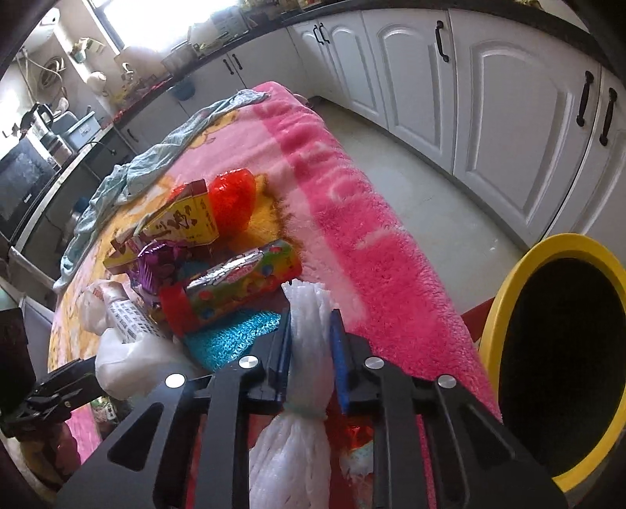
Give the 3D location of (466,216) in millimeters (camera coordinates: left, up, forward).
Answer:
(-567, 148, 737)

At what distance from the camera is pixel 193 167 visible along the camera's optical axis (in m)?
0.338

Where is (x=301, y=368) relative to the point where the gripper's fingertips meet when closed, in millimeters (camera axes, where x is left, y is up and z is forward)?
(6, -14, -29)

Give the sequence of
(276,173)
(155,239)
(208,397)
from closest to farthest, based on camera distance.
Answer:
(208,397) → (155,239) → (276,173)

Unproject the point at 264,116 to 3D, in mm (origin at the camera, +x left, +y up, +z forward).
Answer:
(77, 236, 347)

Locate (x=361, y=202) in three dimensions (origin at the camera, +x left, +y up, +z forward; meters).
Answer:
(-0.040, 0.044, 0.185)

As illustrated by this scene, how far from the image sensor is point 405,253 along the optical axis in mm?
151

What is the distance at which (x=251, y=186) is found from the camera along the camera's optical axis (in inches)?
7.20

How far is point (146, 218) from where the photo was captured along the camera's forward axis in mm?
161

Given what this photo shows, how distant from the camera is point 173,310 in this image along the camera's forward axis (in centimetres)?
11.9

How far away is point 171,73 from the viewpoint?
38.70 inches

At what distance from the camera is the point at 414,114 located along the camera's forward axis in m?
0.711

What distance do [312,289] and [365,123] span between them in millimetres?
1382

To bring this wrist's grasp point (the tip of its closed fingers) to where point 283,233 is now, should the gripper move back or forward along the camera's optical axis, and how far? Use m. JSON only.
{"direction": "forward", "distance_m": 0.066}

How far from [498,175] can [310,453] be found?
75.5cm

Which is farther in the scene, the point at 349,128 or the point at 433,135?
the point at 349,128

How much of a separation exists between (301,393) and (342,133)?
1380 mm

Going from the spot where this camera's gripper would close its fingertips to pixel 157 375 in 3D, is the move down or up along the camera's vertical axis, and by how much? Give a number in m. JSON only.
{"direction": "down", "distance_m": 0.025}

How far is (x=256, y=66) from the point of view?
1141mm

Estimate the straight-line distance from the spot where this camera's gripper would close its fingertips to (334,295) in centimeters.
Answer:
3.1

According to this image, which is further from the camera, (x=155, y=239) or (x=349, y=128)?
(x=349, y=128)

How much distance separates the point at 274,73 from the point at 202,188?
1572 millimetres

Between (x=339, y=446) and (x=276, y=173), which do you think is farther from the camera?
(x=276, y=173)

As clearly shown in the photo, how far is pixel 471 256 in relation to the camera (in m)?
0.669

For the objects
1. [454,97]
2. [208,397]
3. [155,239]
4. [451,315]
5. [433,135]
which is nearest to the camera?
[208,397]

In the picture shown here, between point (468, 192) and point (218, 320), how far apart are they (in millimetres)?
944
